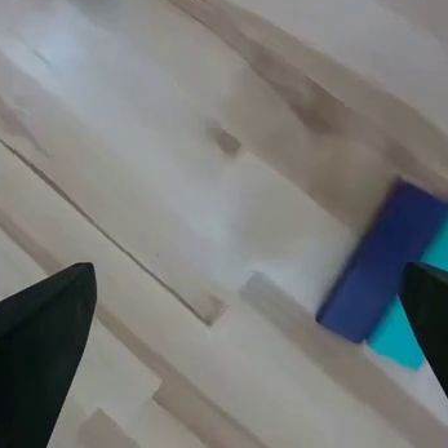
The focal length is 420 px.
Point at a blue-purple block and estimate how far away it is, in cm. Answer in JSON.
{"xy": [411, 217], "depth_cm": 18.0}
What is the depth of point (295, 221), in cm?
20.6
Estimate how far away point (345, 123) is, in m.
0.195
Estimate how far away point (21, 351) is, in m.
0.071
